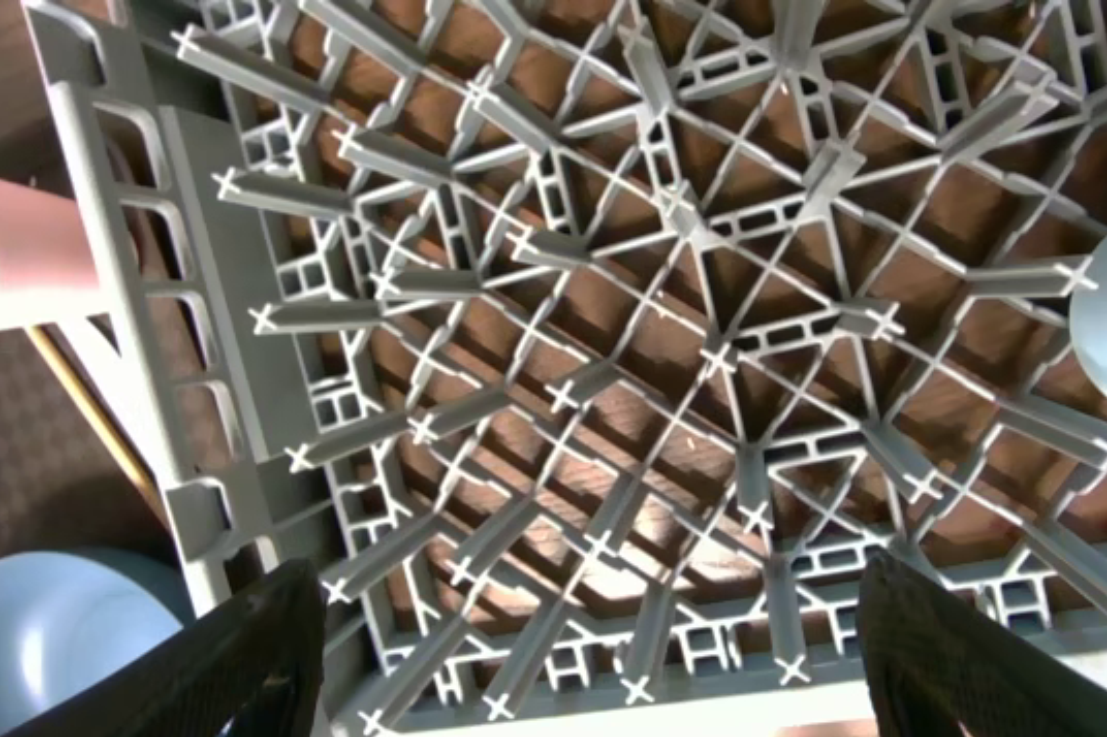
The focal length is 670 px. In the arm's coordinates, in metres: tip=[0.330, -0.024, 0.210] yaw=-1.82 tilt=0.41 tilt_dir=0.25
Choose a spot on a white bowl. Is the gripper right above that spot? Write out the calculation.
White bowl: at (54, 616)
Where the gripper would land: (693, 414)
Gap right in the picture ≈ -0.365 m
Gap up in the picture ≈ -0.133 m
Picture right, in the arm's axes = (cos(yaw), sin(yaw)) = (cos(-1.82), sin(-1.82)) = (-0.247, -0.969)
Picture up, in the arm's axes = (-sin(yaw), cos(yaw)) = (0.969, -0.247)
Move = gap right × picture right + gap up × picture up = -0.365 × (-0.247, -0.969) + (-0.133) × (0.969, -0.247) = (-0.039, 0.387) m
Target = tip + move = (0.330, -0.024) + (-0.039, 0.387) = (0.291, 0.363) m
Length of the move = √((-0.039)² + 0.387²) = 0.389 m
Lined up (within 0.02 m)? 0.389 ≥ 0.02, so no
